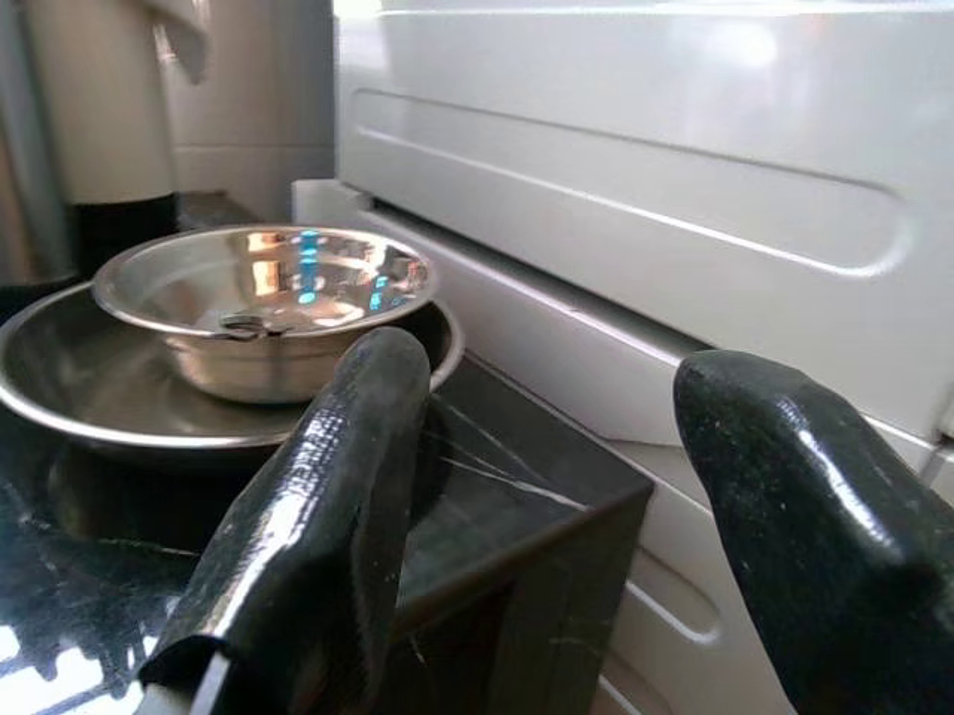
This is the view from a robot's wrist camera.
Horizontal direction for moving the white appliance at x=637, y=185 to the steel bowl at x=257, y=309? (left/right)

left

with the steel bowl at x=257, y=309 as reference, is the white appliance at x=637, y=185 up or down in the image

up

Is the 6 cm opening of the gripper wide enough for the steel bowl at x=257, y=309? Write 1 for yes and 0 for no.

0

